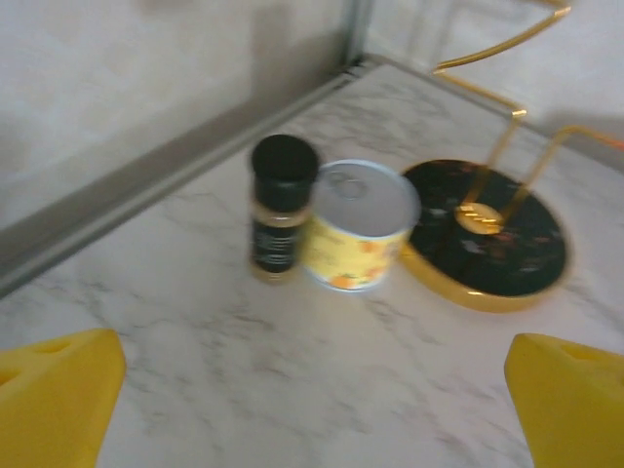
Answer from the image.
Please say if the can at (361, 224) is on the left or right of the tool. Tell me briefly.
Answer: It's right for the can at (361, 224).
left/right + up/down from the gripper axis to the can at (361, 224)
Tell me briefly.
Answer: Go 2.9 cm right and 4.3 cm down.
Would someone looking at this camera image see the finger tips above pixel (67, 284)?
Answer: No.
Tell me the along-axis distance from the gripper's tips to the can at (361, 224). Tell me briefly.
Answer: Around 14.7 cm forward.
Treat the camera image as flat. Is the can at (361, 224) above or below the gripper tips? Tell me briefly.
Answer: The can at (361, 224) appears above the gripper tips in the camera image.
